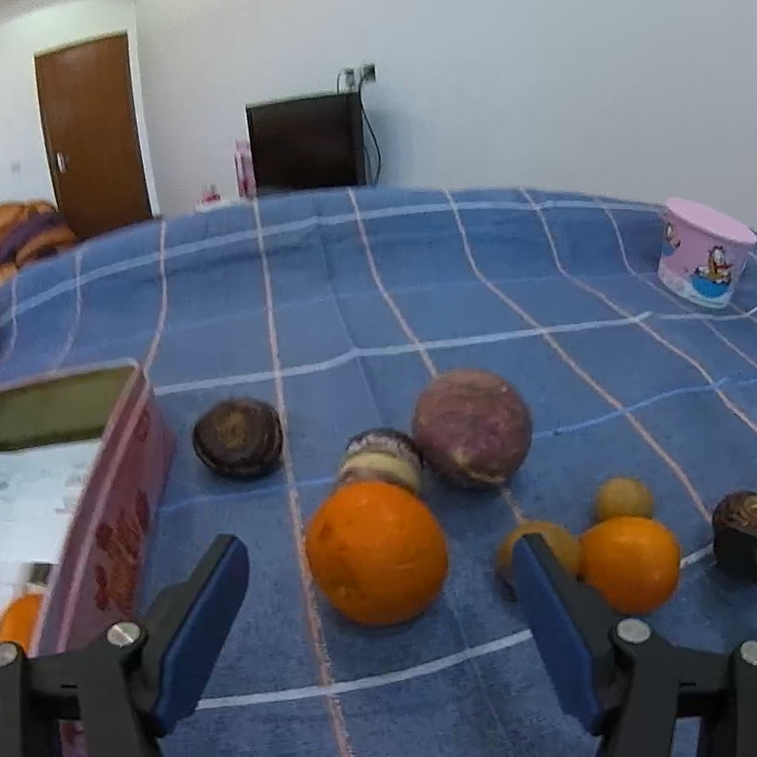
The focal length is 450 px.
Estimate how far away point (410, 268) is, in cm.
37.0
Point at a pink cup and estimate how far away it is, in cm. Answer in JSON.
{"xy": [707, 246], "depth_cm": 31.2}
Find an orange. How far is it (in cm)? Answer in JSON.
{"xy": [377, 557], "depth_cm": 12.6}
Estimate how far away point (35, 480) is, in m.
0.196
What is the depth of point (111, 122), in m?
2.831
